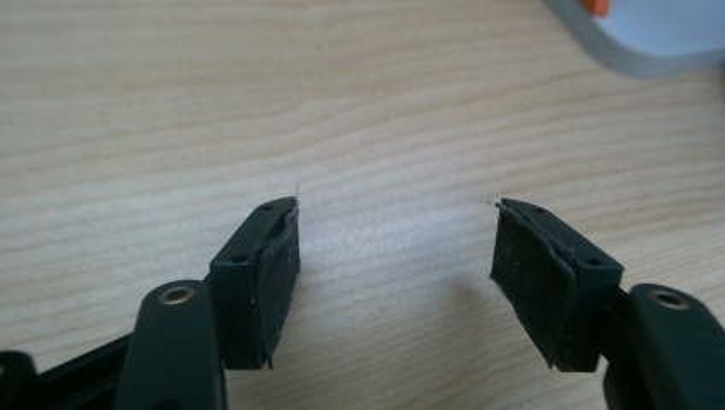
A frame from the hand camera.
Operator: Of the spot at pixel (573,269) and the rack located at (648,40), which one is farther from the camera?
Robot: the rack located at (648,40)
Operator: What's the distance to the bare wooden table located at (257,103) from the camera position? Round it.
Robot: 14 cm
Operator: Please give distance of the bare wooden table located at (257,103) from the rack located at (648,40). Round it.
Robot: 18 cm
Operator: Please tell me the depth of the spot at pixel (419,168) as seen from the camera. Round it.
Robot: 13 cm
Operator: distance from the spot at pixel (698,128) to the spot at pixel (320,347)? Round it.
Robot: 18 cm
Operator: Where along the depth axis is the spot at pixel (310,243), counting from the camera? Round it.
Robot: 11 cm
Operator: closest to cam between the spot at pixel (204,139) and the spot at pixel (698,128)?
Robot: the spot at pixel (204,139)
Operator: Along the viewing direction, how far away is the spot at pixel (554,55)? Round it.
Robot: 17 cm
